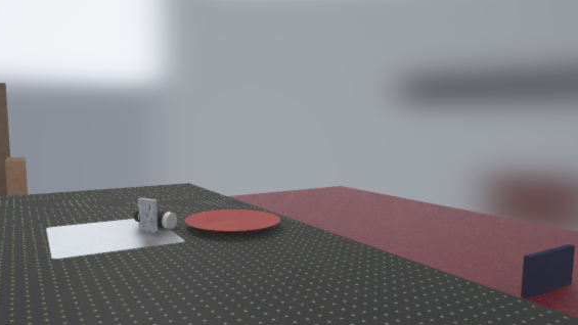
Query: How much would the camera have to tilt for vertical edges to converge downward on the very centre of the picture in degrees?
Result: 85 degrees
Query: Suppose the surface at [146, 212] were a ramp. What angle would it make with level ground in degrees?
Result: 90 degrees
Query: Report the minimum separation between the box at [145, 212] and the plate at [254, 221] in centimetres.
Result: 7 centimetres
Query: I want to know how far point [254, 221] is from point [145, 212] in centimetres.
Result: 30 centimetres
